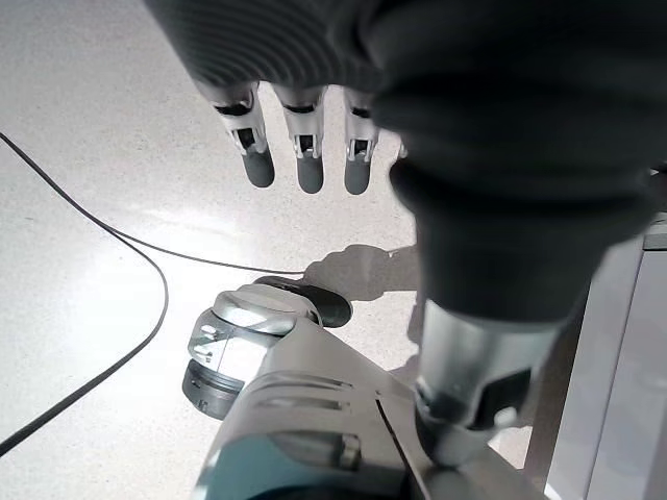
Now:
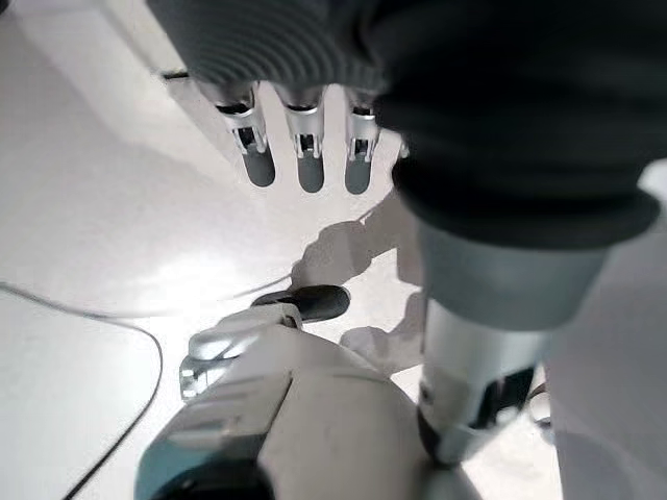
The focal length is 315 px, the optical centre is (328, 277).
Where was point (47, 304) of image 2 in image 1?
[64, 194]
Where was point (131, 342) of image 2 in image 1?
[126, 265]
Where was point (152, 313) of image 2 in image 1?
[155, 244]
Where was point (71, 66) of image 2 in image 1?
out of view
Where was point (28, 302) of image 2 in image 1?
[48, 184]
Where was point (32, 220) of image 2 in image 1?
[90, 112]
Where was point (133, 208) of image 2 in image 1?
[189, 144]
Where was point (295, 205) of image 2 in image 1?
[337, 208]
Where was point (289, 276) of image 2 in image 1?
[301, 272]
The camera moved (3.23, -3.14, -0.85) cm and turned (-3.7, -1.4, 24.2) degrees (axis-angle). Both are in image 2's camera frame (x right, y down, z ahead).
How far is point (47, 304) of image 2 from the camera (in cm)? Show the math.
Same point in image 1: (64, 194)
Lens distortion: small
Corrected for the turn = (64, 194) rotated by (3.7, 1.4, -24.2) degrees = (60, 288)
Disparity in y = 288 − 304 = -16 px
Pixels from centre = 288 − 277 = 11 px
Depth = (focal length × move down − pixels from centre × move ahead) / disparity = (315 × (-3.14) − 11 × (-0.85)) / (-16) = (-989.1 − (-9.35)) / (-16) = -979.75 / (-16) = 61.2 cm
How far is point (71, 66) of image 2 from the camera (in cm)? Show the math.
Same point in image 1: out of view, so can't triangulate
Depth by eye ≈ 59.0 cm
